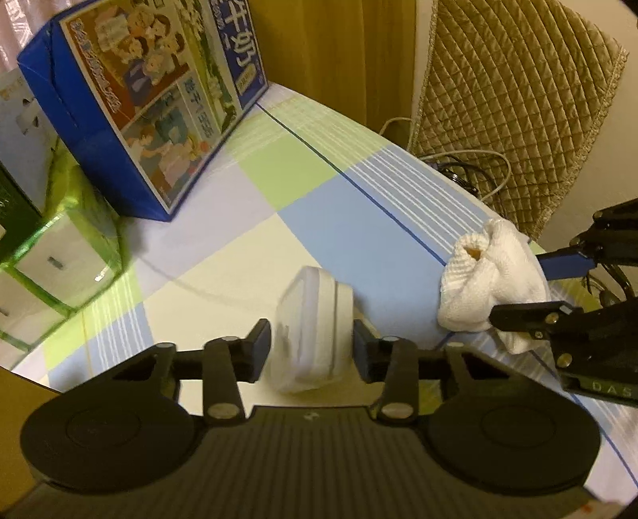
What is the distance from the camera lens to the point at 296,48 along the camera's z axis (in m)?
0.436

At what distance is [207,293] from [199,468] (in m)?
0.194

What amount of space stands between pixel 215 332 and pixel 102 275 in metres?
0.131

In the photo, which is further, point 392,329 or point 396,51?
point 396,51

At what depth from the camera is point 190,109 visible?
26.4cm

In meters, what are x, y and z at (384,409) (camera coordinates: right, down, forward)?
(0.017, 0.036, 0.060)

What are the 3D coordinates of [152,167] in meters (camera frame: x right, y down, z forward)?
(-0.144, -0.078, 0.234)

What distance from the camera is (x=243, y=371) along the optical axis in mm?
101

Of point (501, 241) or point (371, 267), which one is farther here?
point (371, 267)

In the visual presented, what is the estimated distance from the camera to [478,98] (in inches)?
20.00

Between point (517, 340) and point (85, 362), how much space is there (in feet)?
1.094

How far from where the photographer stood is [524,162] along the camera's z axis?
19.50 inches

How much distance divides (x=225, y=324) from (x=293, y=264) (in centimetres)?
6.9

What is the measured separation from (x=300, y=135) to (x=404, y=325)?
240 mm

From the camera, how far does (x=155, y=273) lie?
0.792 ft

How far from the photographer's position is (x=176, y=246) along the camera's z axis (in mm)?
255

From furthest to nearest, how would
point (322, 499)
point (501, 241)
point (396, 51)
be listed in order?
point (396, 51) → point (501, 241) → point (322, 499)

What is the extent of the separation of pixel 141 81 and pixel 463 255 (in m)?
0.279

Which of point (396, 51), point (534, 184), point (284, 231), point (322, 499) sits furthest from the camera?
point (396, 51)

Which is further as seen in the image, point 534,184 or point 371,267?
point 534,184

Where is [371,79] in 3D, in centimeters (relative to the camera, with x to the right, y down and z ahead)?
(14.0, -40.5, 60.1)

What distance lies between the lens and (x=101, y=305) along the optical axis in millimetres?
228

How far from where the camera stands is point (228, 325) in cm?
20.7
